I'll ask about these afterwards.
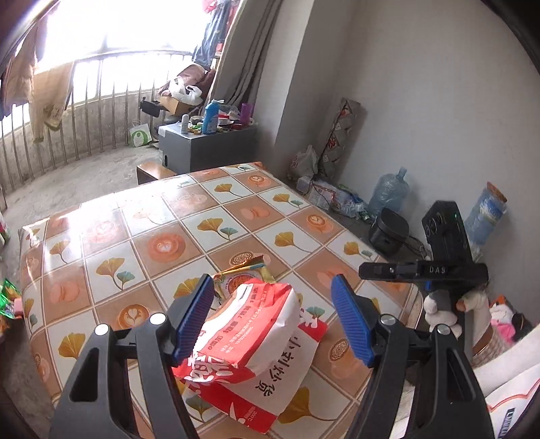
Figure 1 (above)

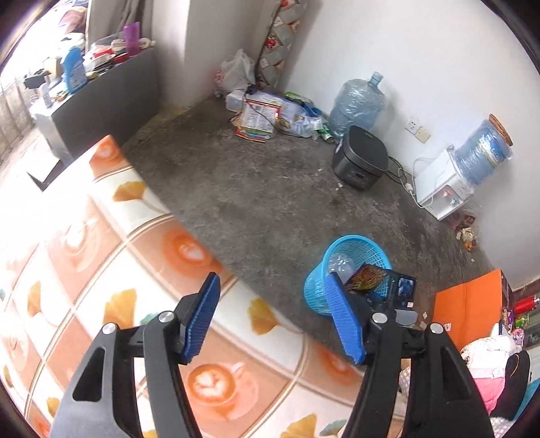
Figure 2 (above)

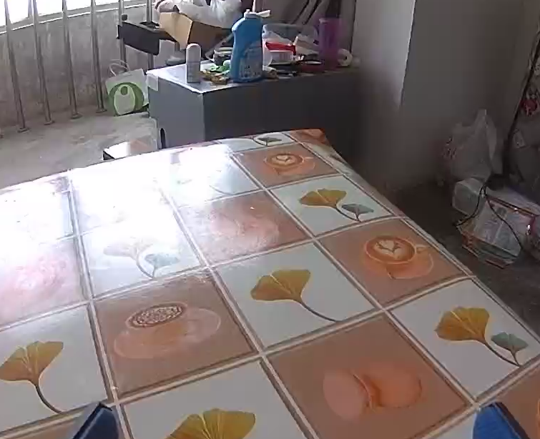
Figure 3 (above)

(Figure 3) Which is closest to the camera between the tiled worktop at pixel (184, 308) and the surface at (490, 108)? the tiled worktop at pixel (184, 308)
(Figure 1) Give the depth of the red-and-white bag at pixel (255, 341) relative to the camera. 15.5 cm
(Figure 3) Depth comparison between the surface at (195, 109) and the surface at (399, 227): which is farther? the surface at (195, 109)
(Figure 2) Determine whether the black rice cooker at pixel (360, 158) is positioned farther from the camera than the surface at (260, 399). yes
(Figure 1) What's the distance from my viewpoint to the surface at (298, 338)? 23.4 cm
